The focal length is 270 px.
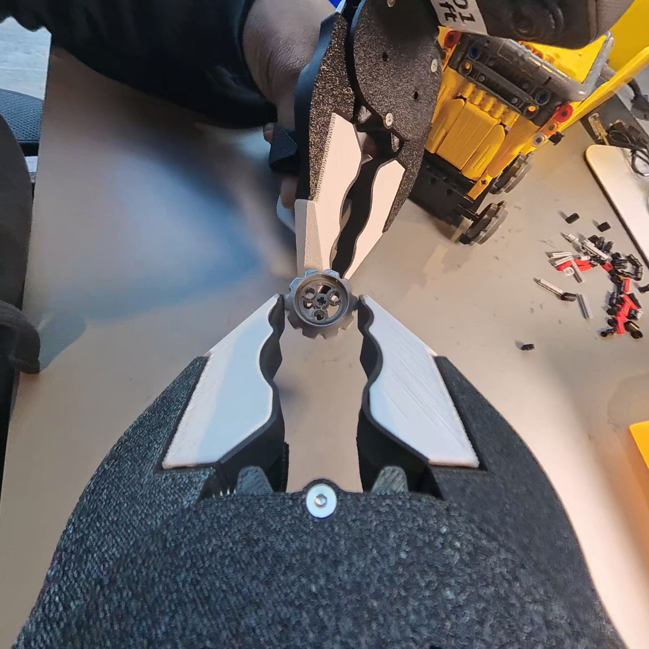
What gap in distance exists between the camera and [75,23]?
0.201 m

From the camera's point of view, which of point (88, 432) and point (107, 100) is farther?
point (107, 100)

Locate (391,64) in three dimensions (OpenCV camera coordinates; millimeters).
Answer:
(33, -128, 134)

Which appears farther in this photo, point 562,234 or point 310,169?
point 562,234

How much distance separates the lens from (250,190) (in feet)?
0.722

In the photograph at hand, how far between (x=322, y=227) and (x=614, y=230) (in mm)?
347

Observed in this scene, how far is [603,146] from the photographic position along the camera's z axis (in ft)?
1.109

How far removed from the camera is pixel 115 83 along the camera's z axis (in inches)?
9.03

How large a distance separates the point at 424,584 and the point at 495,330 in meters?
0.219

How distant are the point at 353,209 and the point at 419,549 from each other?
0.568ft

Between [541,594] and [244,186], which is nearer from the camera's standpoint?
[541,594]

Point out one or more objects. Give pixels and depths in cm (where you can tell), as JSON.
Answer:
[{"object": "pale worktop", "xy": [439, 351]}, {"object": "black fingerless glove", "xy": [260, 112], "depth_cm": 23.9}]

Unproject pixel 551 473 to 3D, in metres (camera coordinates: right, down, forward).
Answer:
(0.157, 0.103, 0.188)

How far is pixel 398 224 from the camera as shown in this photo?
9.39 inches

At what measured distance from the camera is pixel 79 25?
20.2 centimetres

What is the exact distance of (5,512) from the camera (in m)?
0.129

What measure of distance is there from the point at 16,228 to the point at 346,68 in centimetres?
20.9

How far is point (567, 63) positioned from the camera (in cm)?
15.4
